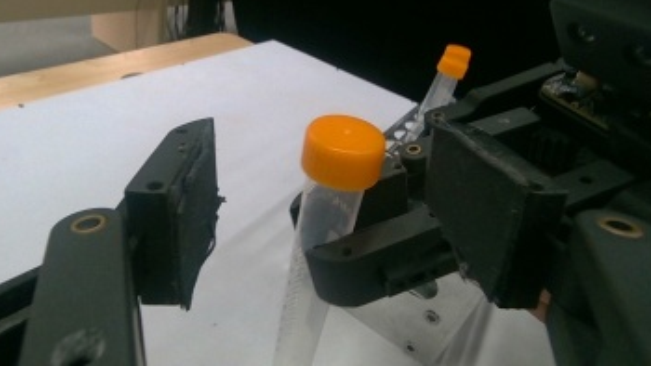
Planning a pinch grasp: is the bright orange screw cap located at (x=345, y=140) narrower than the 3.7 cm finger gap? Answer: yes
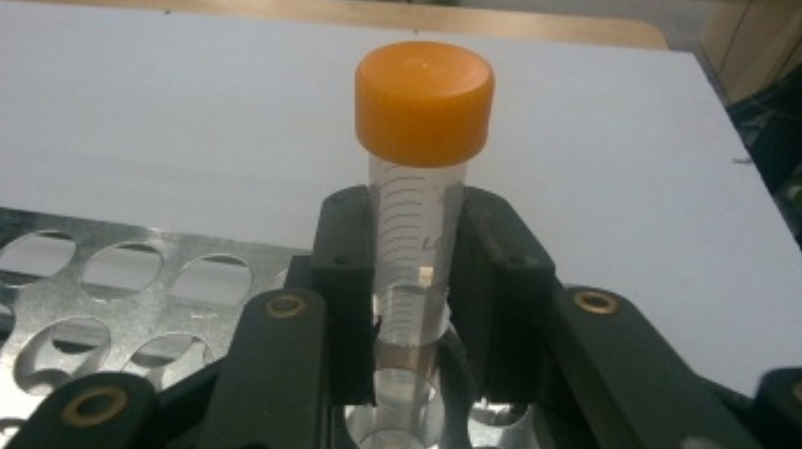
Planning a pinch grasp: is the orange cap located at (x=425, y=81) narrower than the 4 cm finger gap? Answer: yes
